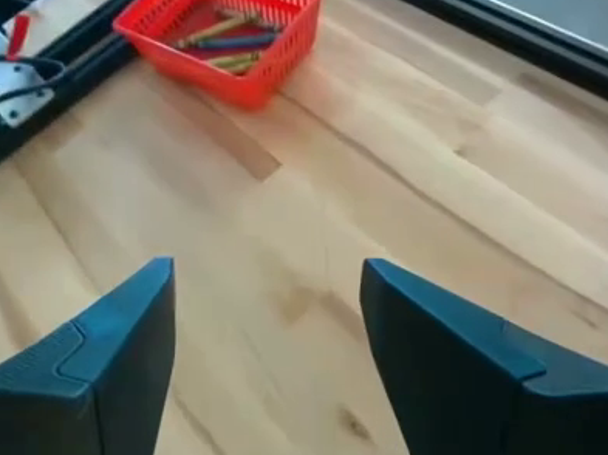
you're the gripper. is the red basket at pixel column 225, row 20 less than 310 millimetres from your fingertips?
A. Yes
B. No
B.
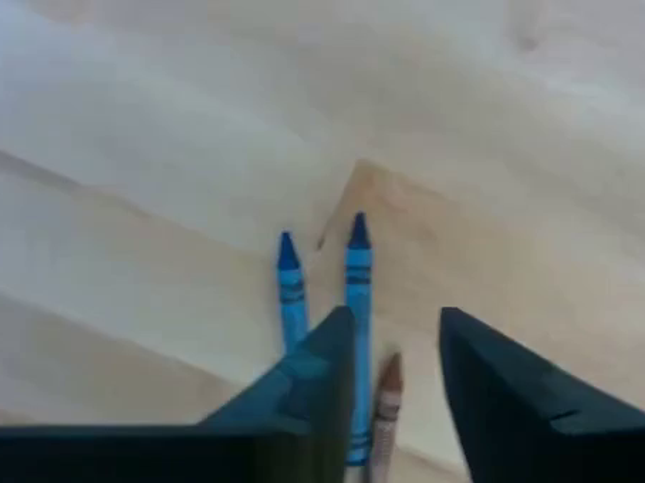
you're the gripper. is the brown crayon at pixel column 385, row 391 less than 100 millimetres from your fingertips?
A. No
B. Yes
B.
